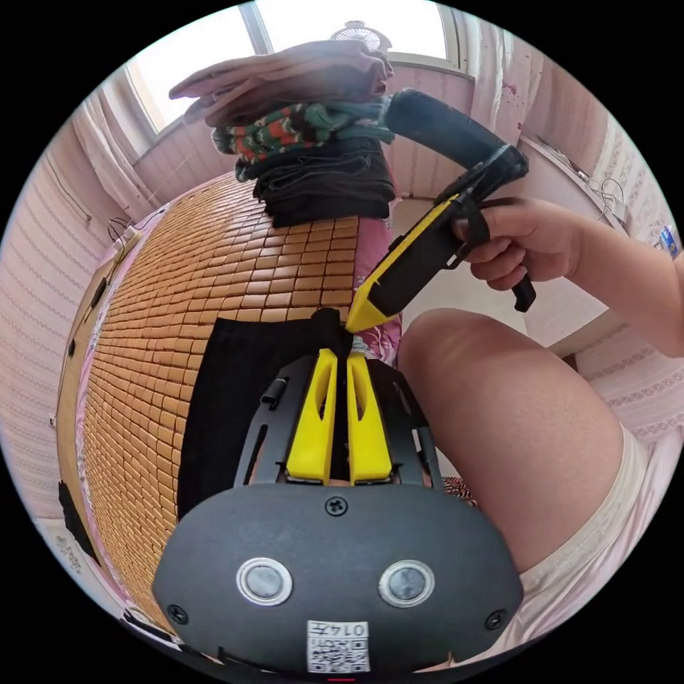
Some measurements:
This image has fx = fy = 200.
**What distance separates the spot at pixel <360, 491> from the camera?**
around 0.049 metres

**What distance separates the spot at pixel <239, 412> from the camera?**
around 0.251 metres

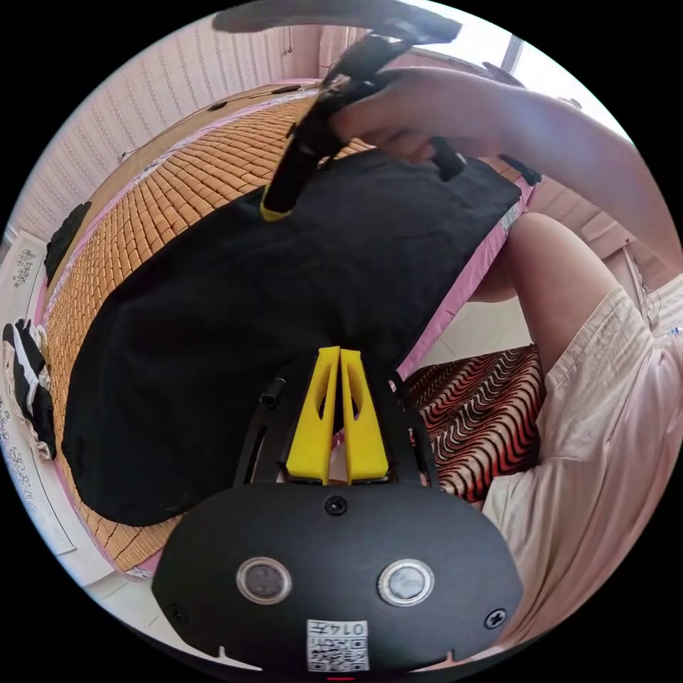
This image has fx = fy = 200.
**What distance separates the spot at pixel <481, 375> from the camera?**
around 0.354 metres

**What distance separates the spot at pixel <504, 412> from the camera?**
around 0.231 metres

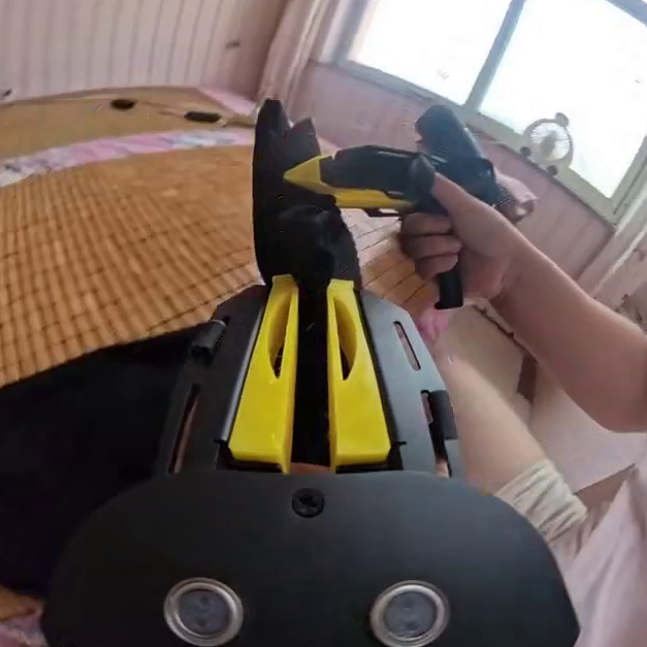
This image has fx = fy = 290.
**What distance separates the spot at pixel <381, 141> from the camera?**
around 1.875 metres

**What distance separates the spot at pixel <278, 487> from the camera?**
around 0.054 metres

